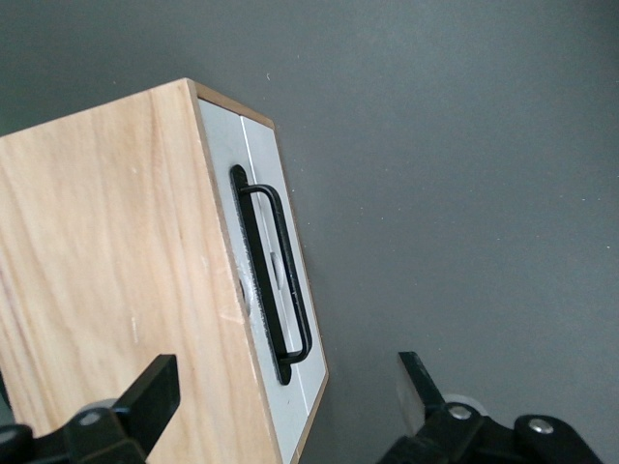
[INFO] the handle width estimate: 3.7 centimetres
[INFO] length of the handle: 16.6 centimetres
[INFO] the handle distance to camera: 32.6 centimetres
